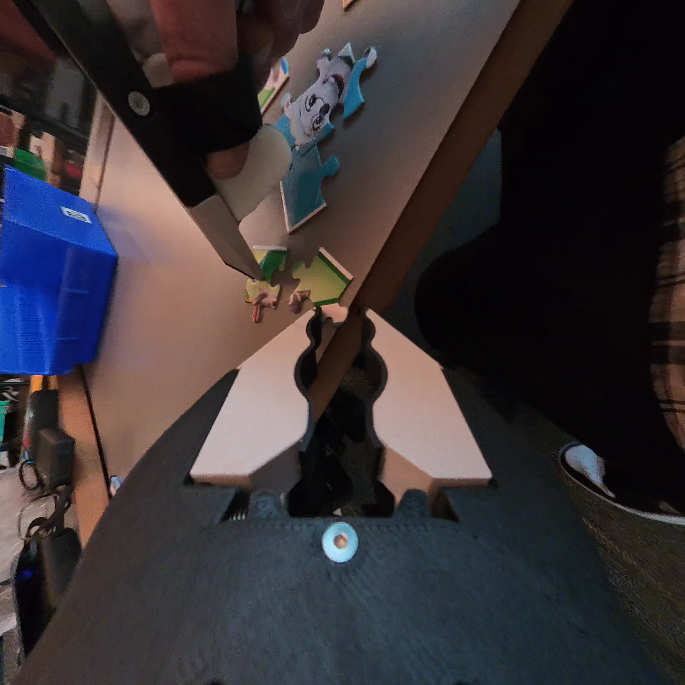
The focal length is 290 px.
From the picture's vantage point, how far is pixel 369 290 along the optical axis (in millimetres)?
146

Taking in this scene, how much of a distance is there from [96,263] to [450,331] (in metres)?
0.47

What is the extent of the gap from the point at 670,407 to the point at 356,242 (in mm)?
197

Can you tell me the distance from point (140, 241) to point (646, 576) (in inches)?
41.43

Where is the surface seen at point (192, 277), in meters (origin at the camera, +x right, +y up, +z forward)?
(-0.135, 0.058, 0.258)

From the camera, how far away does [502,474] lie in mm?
64

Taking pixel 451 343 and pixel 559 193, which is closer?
pixel 559 193

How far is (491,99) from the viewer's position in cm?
11.8

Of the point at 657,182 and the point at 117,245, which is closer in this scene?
the point at 657,182

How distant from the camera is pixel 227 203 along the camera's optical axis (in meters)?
0.14

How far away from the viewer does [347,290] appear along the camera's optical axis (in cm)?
14.8

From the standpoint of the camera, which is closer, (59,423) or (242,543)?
(242,543)

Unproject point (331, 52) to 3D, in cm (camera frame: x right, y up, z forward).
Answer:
(-0.6, 16.4, 16.2)

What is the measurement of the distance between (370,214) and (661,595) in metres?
0.92

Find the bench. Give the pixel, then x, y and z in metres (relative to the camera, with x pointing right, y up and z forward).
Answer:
(167,278), at (-0.180, 0.066, 0.295)

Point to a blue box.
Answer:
[48, 274]

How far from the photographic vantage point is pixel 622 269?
0.18m

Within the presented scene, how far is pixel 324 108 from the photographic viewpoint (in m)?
0.16

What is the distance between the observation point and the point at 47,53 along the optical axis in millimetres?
998

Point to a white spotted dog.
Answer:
(315, 122)
